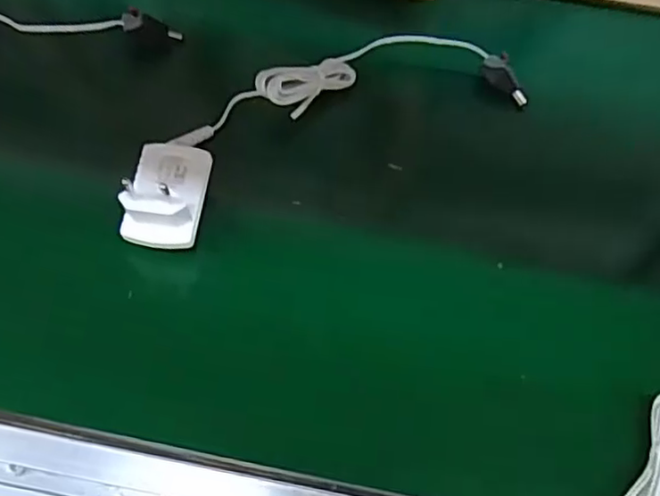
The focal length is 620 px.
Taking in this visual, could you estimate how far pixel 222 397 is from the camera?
18.42 inches

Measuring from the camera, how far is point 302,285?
0.506 m

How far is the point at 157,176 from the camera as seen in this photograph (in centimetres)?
34.3

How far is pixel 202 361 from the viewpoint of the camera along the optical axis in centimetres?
46.2

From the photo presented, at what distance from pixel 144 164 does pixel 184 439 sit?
208 millimetres

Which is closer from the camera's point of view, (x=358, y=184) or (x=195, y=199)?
(x=195, y=199)

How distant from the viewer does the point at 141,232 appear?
1.076 ft

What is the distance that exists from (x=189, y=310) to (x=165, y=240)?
138 mm

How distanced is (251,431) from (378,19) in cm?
34.9

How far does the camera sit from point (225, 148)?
0.467 metres

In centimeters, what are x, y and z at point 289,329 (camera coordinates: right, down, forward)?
(-3.3, 6.6, 50.1)

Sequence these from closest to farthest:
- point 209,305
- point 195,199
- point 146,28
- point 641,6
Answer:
point 195,199
point 146,28
point 209,305
point 641,6

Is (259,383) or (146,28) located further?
(259,383)

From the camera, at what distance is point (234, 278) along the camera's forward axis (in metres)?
0.477

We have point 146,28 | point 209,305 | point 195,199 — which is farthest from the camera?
point 209,305

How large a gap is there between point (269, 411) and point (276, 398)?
0.46 inches

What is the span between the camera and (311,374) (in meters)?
0.503

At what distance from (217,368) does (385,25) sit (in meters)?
0.312

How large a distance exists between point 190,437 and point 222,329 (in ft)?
0.264

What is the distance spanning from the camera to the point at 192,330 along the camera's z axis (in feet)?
1.499

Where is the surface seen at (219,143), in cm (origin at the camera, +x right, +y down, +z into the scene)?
(-8.2, -7.8, 46.6)

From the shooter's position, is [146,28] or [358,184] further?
[358,184]

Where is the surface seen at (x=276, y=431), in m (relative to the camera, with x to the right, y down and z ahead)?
(-0.041, 0.142, 0.482)
